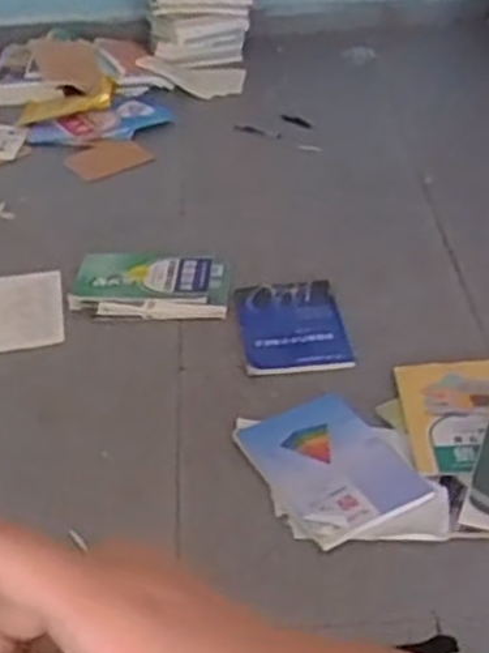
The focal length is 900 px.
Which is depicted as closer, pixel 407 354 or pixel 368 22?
pixel 407 354

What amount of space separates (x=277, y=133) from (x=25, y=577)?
6.571ft

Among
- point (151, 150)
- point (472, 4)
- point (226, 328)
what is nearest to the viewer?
point (226, 328)

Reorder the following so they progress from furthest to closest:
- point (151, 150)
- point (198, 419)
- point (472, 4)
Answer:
point (472, 4) → point (151, 150) → point (198, 419)

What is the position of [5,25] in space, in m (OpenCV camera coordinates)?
(-0.674, -0.843, 2.599)

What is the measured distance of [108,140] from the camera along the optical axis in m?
2.173

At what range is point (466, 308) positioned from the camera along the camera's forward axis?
159.9 centimetres

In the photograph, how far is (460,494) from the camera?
1314 mm

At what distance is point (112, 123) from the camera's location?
2.202 metres

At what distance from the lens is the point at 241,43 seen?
238.4 centimetres

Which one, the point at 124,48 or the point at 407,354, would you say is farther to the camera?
the point at 124,48

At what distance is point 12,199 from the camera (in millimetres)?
2016

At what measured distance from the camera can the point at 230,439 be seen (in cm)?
145.1

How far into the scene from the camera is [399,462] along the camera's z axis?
4.488 ft

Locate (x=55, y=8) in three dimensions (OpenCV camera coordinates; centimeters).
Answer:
(-52.2, -86.9, 254.5)

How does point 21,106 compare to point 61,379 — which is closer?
point 61,379

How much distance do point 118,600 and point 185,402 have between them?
127.2cm

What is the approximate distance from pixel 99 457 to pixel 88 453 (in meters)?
0.027

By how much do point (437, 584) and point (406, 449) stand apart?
25.4 cm

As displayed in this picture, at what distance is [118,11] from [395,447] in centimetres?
162.4

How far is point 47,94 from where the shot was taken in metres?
2.367

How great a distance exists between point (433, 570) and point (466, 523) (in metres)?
0.093

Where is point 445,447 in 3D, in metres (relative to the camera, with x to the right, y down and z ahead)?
(0.308, 0.186, 1.382)
